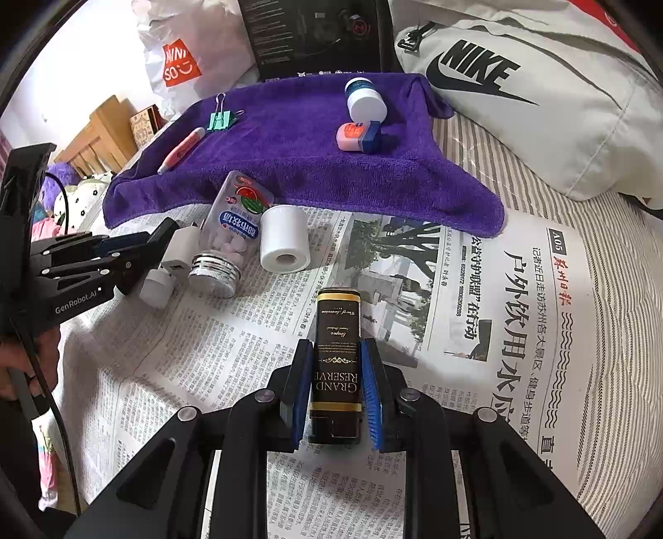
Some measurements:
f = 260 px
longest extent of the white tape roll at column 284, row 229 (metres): 0.040
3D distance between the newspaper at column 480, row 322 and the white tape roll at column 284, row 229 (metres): 0.119
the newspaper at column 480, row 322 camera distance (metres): 0.122
